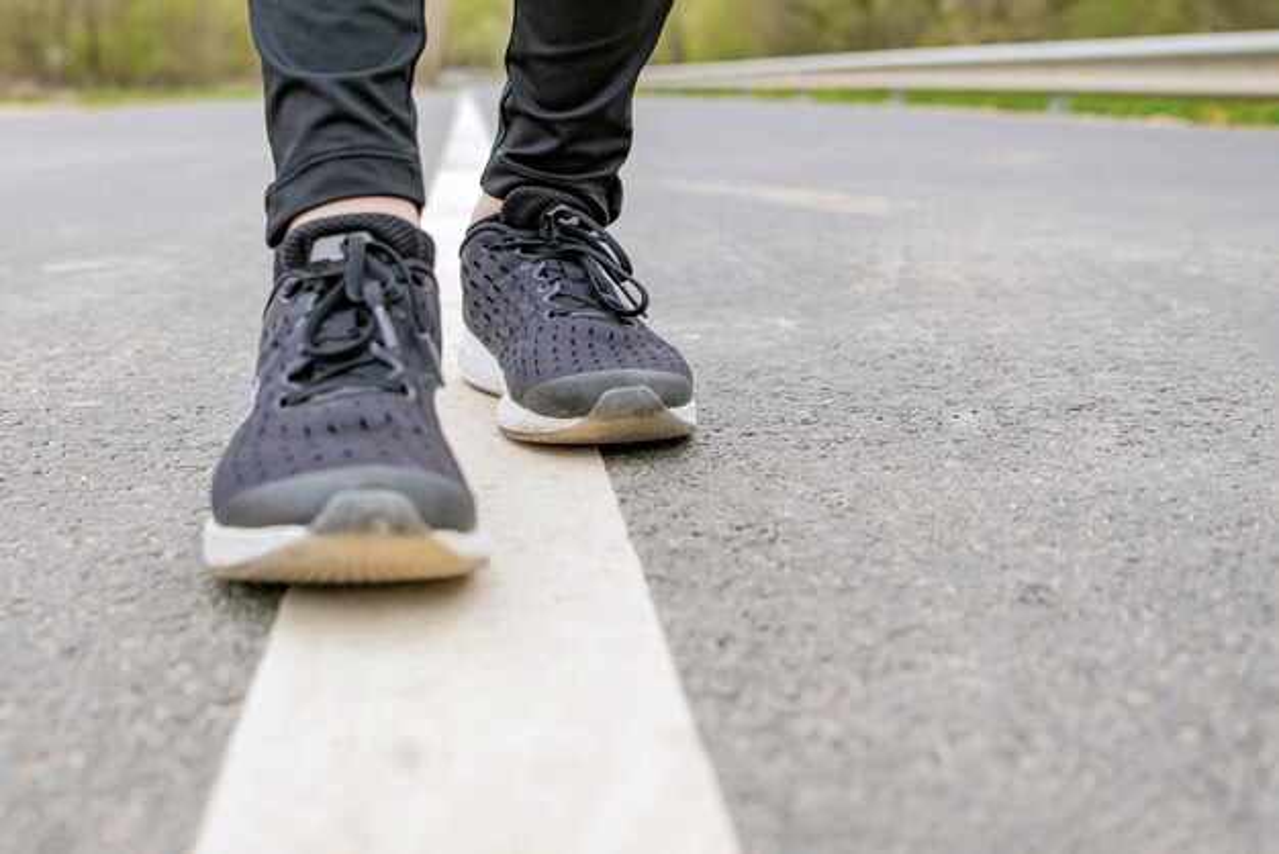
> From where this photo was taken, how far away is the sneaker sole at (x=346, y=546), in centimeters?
78.1 centimeters
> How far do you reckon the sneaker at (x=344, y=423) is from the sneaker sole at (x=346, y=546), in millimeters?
71 millimeters
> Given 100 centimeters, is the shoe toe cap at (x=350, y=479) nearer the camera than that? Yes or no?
Yes
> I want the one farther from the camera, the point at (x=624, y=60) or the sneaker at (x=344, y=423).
The point at (x=624, y=60)
